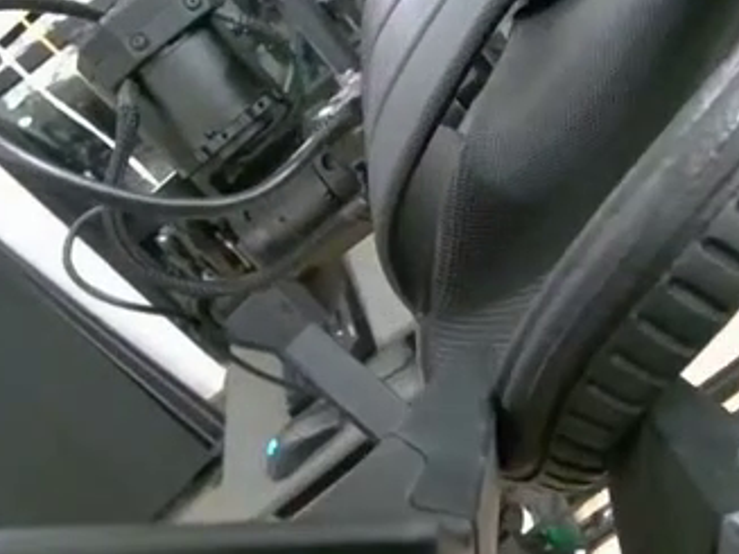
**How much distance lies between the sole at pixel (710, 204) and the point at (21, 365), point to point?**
approx. 3.41 meters

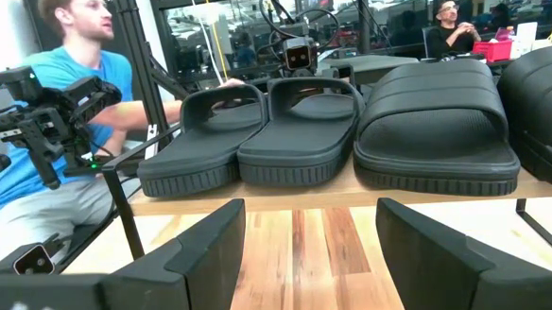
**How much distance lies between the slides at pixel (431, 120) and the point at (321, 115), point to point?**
approx. 0.11 meters

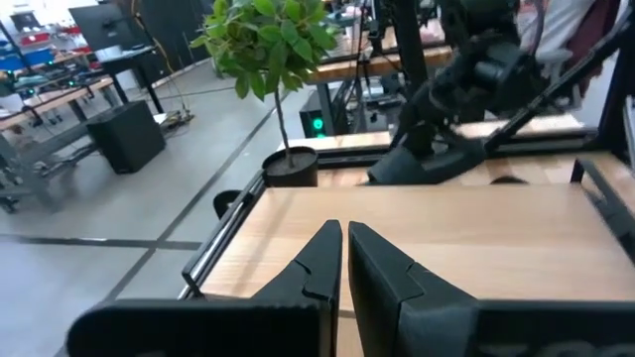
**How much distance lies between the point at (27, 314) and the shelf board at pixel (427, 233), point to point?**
approx. 2.44 meters

